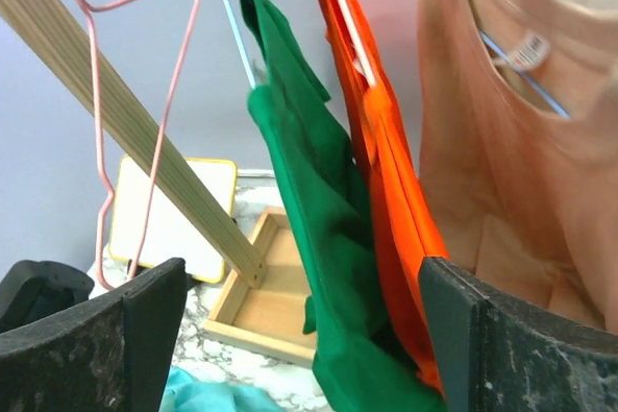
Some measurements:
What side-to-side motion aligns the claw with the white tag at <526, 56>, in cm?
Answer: Around 13.9 cm to the right.
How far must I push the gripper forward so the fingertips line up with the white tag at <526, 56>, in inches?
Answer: The white tag at <526, 56>: 6.2 in.
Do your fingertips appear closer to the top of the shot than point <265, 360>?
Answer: Yes.
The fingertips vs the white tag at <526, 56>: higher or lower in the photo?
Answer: The fingertips are lower in the photo.
